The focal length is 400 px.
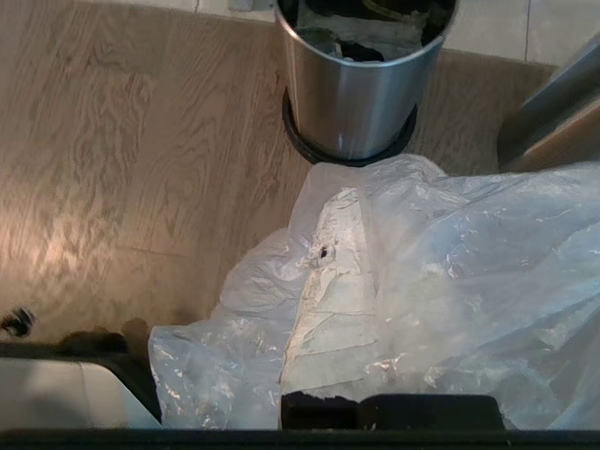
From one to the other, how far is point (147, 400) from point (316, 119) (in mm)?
401

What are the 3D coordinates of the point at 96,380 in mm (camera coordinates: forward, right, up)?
(410, -199, -153)

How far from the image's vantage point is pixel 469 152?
69.6 centimetres

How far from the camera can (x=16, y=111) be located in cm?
76.0

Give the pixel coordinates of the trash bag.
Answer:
(493, 263)

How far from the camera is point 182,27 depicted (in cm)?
77.3

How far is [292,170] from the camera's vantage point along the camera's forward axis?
0.71 metres

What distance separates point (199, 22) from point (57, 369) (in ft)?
2.09

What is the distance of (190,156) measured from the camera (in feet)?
2.38

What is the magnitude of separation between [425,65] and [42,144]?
0.67 m

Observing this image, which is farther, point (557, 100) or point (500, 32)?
point (500, 32)

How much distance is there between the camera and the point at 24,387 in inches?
16.26

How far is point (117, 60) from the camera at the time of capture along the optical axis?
76.7 centimetres

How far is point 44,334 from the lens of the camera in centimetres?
68.6

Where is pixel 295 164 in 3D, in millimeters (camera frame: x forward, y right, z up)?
(709, -8, 105)

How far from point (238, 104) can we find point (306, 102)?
0.24 metres

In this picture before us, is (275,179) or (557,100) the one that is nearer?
(557,100)

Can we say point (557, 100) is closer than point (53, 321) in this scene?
Yes
